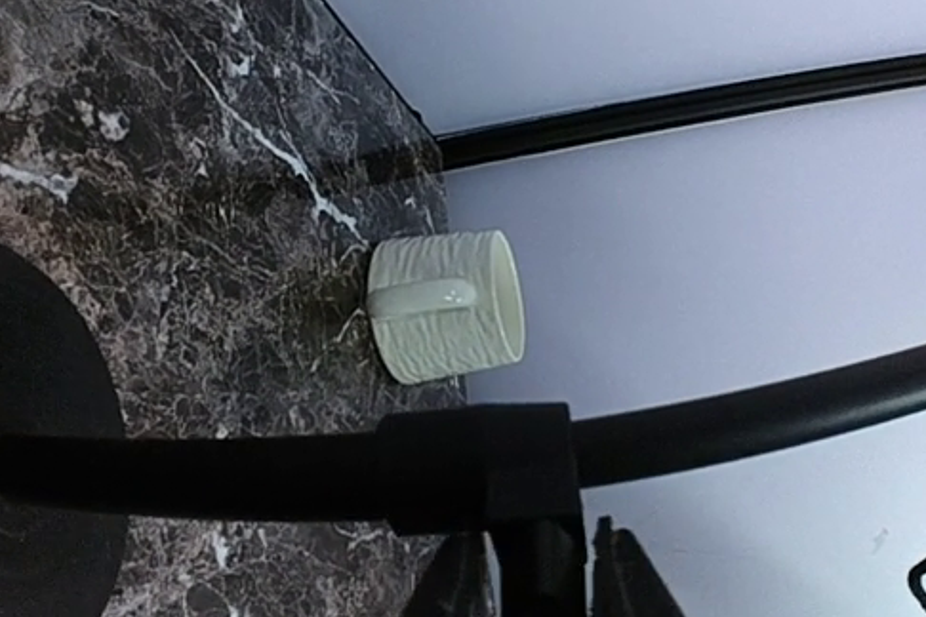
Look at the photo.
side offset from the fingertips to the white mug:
left: 4.8 cm
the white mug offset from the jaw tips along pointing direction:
25.2 cm
